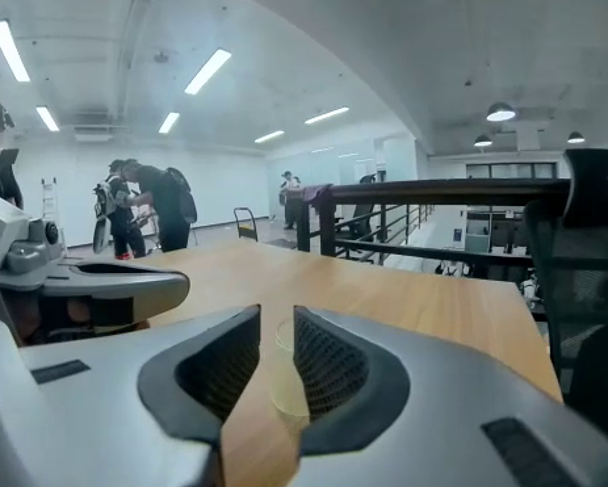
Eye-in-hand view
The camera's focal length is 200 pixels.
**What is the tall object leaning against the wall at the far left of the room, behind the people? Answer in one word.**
Ladder

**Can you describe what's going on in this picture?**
A gripper with dark, textured fingertips reaches over a light wooden table in a large, bright room with white walls and long ceiling lights. Two people stand close together on the left, with another person farther back. A dark railing runs behind the table, and a black mesh chair stands on the right.

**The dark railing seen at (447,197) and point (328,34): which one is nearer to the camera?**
the dark railing seen at (447,197)

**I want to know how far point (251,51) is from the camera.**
about 6.8 feet

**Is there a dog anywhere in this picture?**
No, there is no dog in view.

